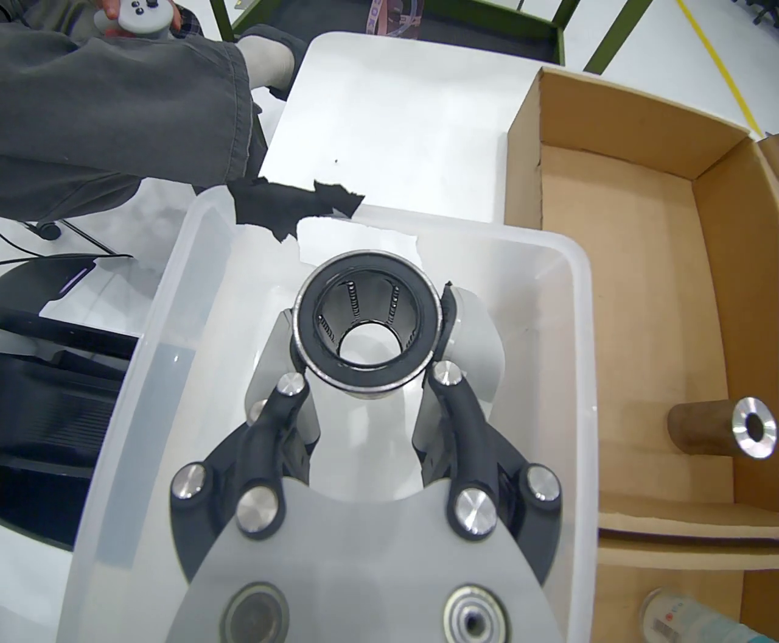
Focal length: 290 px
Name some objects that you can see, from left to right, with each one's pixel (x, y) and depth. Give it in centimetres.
clear plastic bin: [223, 287], 22.7 cm
black tape: [279, 208], 14.7 cm
green metal cart: [515, 31], 63.8 cm

